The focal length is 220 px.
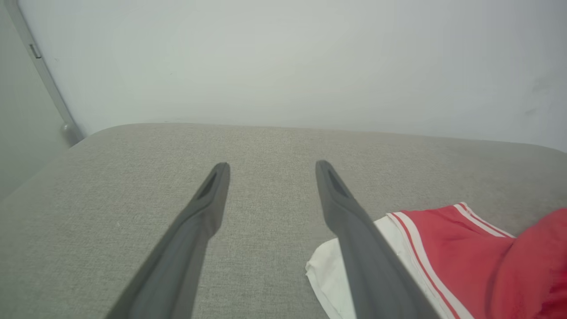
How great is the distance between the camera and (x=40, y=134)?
1.839 ft

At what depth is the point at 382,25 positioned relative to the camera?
50.9 centimetres

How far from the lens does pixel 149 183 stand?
29.2 centimetres

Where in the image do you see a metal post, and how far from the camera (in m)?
(44, 75), 0.556 m

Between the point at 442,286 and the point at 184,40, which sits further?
the point at 184,40

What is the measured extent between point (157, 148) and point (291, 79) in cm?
36.8

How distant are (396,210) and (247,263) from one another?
192mm

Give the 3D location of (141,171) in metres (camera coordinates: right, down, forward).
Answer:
(-0.203, 0.027, 0.313)

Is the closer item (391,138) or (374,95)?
(391,138)

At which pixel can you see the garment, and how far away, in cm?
[465, 257], 20.7 cm

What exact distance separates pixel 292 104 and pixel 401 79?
0.976ft

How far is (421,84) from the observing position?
586mm

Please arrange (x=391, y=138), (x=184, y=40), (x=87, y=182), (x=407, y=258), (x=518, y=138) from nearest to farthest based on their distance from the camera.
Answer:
(x=407, y=258)
(x=87, y=182)
(x=391, y=138)
(x=184, y=40)
(x=518, y=138)

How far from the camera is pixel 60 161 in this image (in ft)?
1.106

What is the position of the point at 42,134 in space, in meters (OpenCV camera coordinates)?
(-0.658, -0.050, 0.567)

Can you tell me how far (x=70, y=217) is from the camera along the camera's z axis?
0.243 m

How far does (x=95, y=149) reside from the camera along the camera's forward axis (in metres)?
0.363

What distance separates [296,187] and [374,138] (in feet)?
0.743

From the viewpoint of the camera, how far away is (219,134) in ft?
1.394
